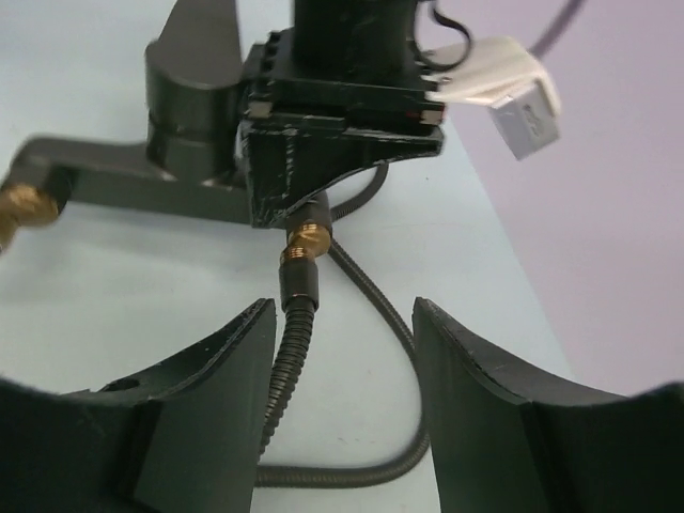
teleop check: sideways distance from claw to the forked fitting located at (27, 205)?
Left by 153mm
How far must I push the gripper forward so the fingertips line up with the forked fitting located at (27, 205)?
~64mm
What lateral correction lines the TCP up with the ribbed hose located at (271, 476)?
Left by 48mm
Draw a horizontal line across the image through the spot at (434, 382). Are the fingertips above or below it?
Above
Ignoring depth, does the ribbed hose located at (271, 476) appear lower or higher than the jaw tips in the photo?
Lower
